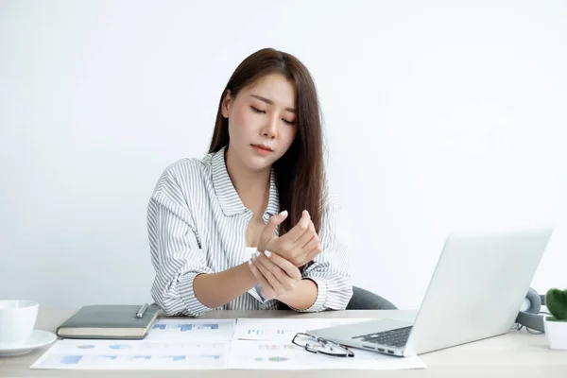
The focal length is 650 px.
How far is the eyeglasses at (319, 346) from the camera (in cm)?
122.8
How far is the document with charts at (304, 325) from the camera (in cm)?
144.0
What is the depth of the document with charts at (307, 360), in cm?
114.2
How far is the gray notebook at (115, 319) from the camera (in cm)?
130.7
